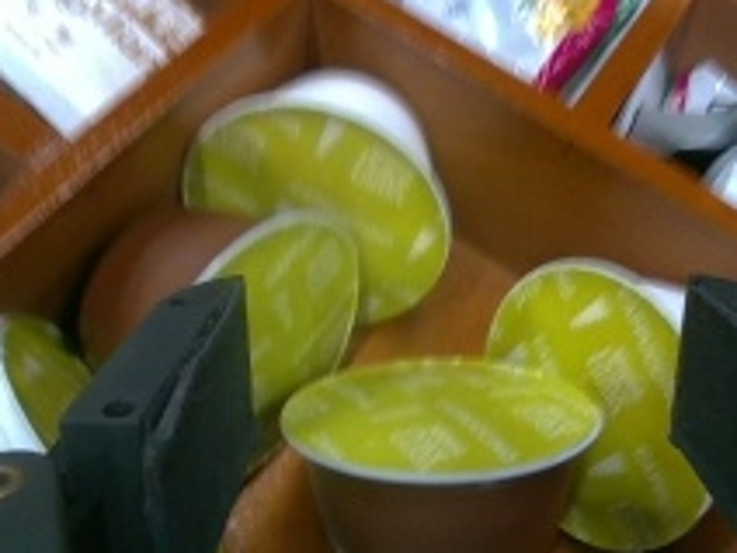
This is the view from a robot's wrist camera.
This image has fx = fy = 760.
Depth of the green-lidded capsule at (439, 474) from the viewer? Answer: 10 cm.
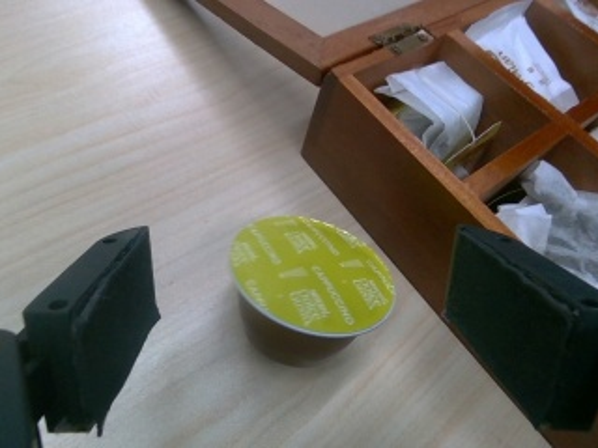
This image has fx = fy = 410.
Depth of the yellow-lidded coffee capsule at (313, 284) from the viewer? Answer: 13 cm.
